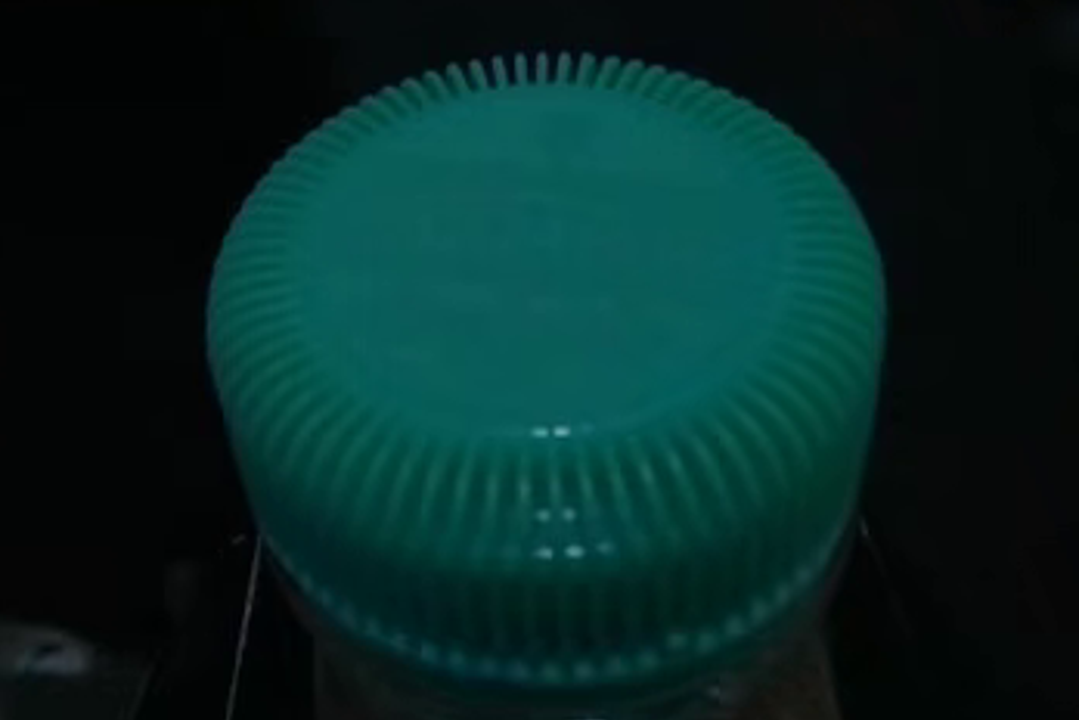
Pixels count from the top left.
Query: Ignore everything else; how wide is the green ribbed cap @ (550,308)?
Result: approximately 0.035 m
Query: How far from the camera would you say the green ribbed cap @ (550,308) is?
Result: approximately 0.064 m
